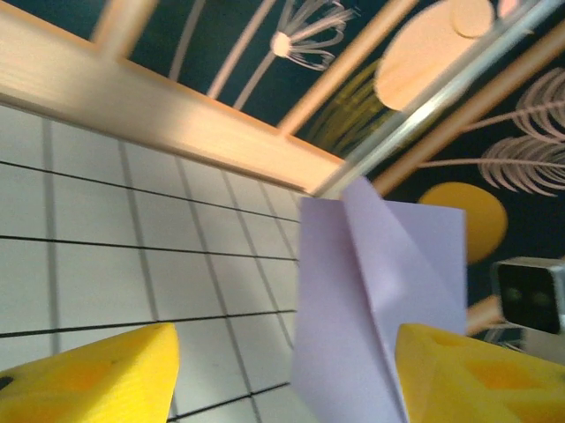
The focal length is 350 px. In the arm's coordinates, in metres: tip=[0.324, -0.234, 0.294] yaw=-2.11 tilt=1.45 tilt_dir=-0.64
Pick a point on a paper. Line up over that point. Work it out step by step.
Paper: at (373, 277)
Going straight down, the gripper lands: below the picture
Gap right in the picture ~ 0.061 m
Gap up in the picture ~ 0.066 m
Picture right, in the arm's axes = (cos(yaw), sin(yaw)) = (cos(-2.11), sin(-2.11)) = (-0.513, -0.858)
Picture up, in the arm's axes = (-sin(yaw), cos(yaw)) = (0.858, -0.513)
Move = gap right * picture right + gap up * picture up = 0.061 * (-0.513, -0.858) + 0.066 * (0.858, -0.513) = (0.025, -0.086) m
New position = tip + move = (0.324, -0.234) + (0.025, -0.086) = (0.349, -0.320) m
Distance to move = sqrt(0.025**2 + (-0.086)**2) = 0.090 m
Lined up already (within 0.02 m)? 0.090 >= 0.02, so no
